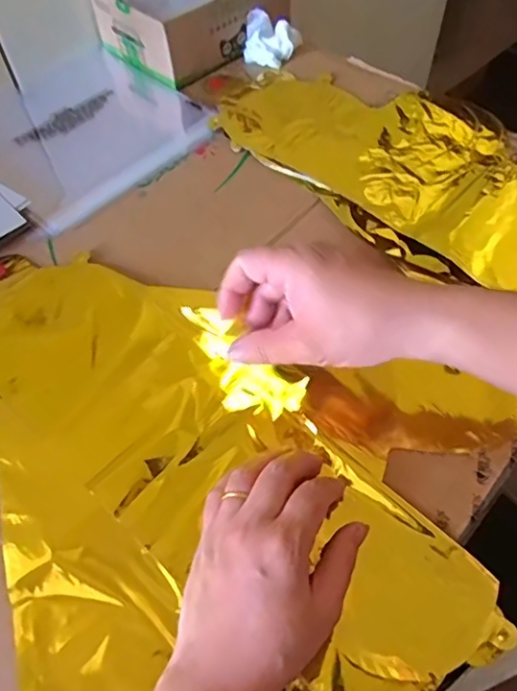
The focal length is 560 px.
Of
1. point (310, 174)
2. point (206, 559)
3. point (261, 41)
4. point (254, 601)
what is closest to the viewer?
point (254, 601)

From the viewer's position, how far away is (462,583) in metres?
0.327

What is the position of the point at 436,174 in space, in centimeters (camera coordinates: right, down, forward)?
(16.6, -15.9, 50.6)

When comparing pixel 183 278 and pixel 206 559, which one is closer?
pixel 206 559

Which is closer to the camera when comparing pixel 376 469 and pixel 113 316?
pixel 376 469

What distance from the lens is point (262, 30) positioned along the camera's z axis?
61.0 centimetres

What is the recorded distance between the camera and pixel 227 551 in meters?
0.299

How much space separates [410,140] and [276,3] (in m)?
0.243

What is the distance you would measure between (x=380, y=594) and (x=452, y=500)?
7.5 cm

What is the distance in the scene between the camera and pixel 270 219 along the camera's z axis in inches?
18.84

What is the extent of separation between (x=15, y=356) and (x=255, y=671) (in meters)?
0.272

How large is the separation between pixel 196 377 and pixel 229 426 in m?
0.044

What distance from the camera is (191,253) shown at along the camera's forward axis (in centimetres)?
46.1

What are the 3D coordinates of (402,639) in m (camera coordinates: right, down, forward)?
(0.082, 0.167, 0.318)

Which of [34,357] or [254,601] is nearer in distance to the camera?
[254,601]

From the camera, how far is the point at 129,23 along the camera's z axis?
0.575 metres

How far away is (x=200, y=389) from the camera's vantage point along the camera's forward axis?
39.5 centimetres

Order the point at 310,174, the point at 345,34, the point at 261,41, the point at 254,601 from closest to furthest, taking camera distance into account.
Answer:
the point at 254,601
the point at 310,174
the point at 261,41
the point at 345,34

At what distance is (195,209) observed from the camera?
1.631 feet

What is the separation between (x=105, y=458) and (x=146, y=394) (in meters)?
0.051

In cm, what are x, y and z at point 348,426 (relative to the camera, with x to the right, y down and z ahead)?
(6.2, 5.6, 38.3)

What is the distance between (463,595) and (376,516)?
6.5cm

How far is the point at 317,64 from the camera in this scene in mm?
619
